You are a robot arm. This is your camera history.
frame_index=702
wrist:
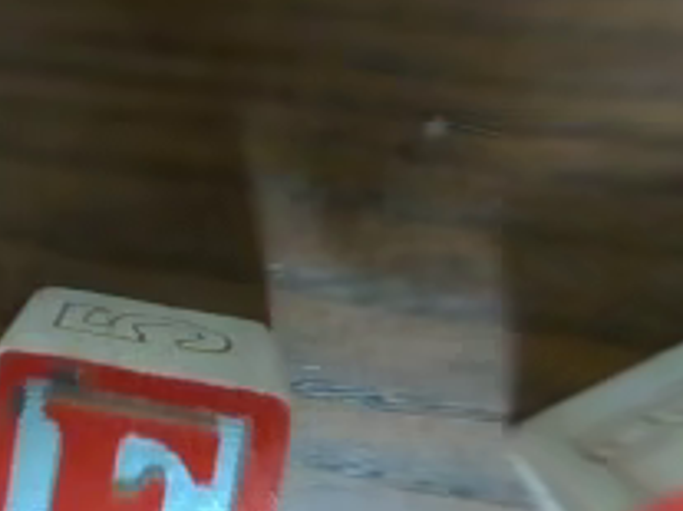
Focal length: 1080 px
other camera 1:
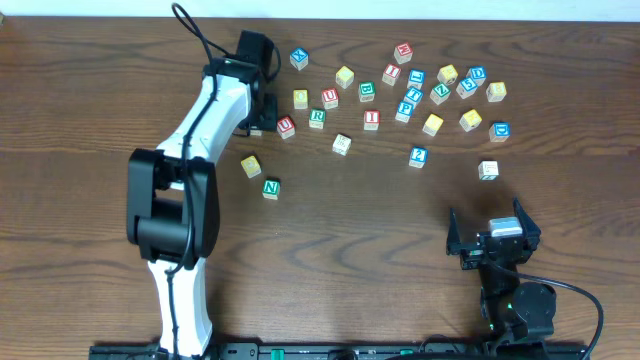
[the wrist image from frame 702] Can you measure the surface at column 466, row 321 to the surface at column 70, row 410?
Best guess: 5.4 cm.
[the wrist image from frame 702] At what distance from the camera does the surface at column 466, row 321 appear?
Its depth is about 13.7 cm.
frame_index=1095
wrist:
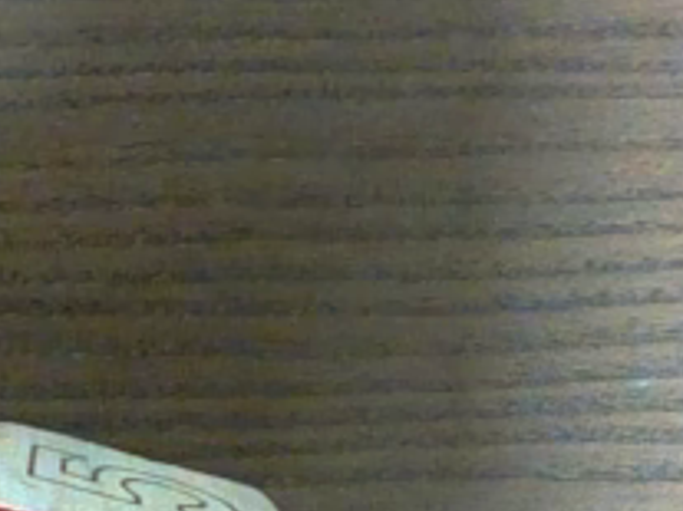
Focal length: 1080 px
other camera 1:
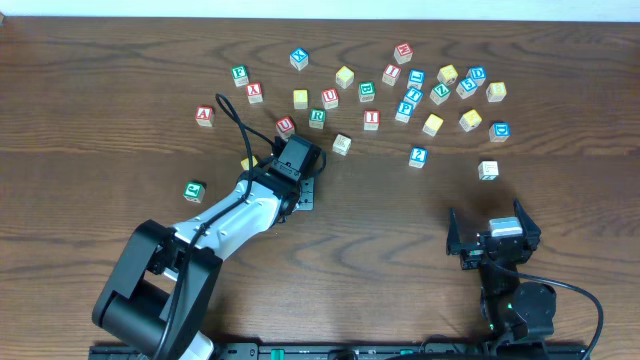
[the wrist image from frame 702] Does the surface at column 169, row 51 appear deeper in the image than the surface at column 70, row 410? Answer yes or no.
yes
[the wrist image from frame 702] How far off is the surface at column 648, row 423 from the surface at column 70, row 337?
~6.3 cm
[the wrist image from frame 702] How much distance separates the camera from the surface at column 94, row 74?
The surface at column 94, row 74 sits about 12.6 cm away.
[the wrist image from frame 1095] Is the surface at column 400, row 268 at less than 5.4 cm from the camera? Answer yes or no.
no
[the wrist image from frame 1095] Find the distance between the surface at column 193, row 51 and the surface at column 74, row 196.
Roughly 1.8 cm.
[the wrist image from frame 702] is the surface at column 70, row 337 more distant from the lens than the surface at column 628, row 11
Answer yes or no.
no
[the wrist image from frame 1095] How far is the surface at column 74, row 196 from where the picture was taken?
Around 10.4 cm.
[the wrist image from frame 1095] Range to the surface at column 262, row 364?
About 10.9 cm.
